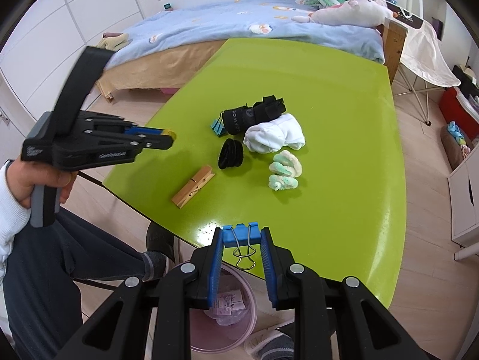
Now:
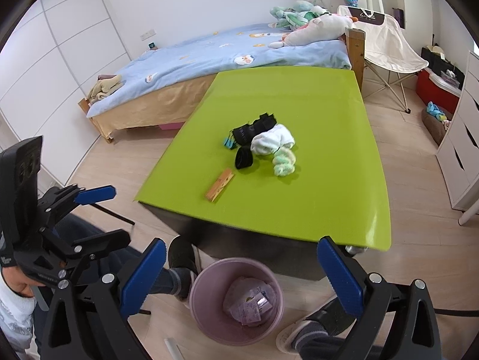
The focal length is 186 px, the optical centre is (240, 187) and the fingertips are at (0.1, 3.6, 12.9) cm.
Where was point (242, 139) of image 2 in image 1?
[234, 126]
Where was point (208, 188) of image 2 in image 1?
[178, 189]
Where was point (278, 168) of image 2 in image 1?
[275, 183]
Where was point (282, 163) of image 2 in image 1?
[282, 175]
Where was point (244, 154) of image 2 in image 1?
[231, 150]
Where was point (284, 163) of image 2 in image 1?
[285, 175]
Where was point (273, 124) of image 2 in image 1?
[279, 112]
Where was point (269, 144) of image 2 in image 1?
[269, 142]
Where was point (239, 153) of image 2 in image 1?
[225, 147]
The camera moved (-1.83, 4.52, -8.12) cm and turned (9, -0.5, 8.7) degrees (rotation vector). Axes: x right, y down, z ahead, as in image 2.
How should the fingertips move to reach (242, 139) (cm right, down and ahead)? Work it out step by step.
Same point in image 1: (234, 126)
Lens distortion: small
Corrected for the turn = (234, 126) rotated by (-9, 0.5, -8.7) degrees = (229, 158)
Disparity in y = 158 − 139 = 19 px
Pixels from centre = 158 − 187 = -29 px
Depth = (focal length × move down − pixels from centre × move ahead) / disparity = (186 × 4.52 − (-29) × (-8.12)) / 19 = (840.72 − 235.48) / 19 = 605.24 / 19 = 31.9 cm
Right of the camera ≈ 0.4 cm
Down from the camera ≈ -8.6 cm
Offset = (right, down, depth) − fingertips = (0.4, -8.6, 31.9) − (0.1, 3.6, 12.9) = (0.3, -12.2, 19.0) cm
If I closed now, would that point be between the fingertips? no
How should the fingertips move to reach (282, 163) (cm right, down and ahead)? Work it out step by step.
Same point in image 1: (282, 175)
Lens distortion: small
Corrected for the turn = (282, 175) rotated by (-9, 0.5, -8.7) degrees = (284, 198)
Disparity in y = 198 − 163 = 35 px
Pixels from centre = 198 − 187 = 11 px
Depth = (focal length × move down − pixels from centre × move ahead) / disparity = (186 × 4.52 − 11 × (-8.12)) / 35 = (840.72 − (-89.32)) / 35 = 930.04 / 35 = 26.6 cm
Right of the camera ≈ 6.3 cm
Down from the camera ≈ -3.6 cm
Offset = (right, down, depth) − fingertips = (6.3, -3.6, 26.6) − (0.1, 3.6, 12.9) = (6.2, -7.2, 13.7) cm
If I closed now, would that point be between the fingertips? no
